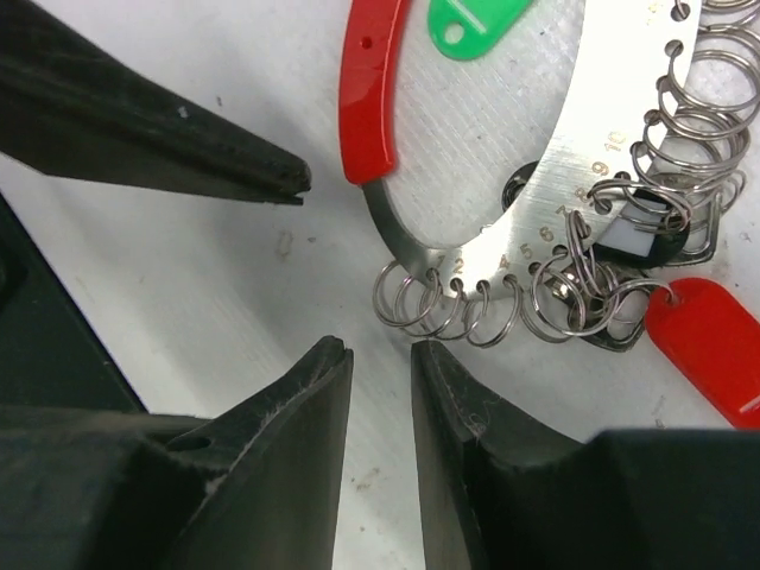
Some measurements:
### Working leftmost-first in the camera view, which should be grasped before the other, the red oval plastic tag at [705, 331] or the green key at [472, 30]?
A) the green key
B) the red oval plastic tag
A

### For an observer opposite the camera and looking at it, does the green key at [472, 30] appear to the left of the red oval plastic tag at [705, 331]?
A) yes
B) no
B

